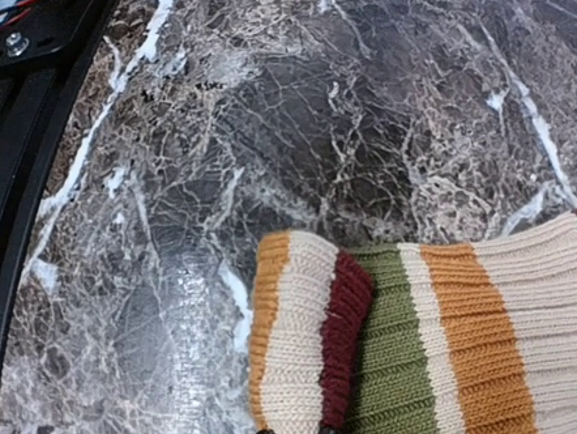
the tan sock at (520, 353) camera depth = 0.100 m.
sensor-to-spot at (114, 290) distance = 0.131 m.
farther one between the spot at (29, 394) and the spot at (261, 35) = The spot at (261, 35).
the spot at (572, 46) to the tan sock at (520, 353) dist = 0.145 m.
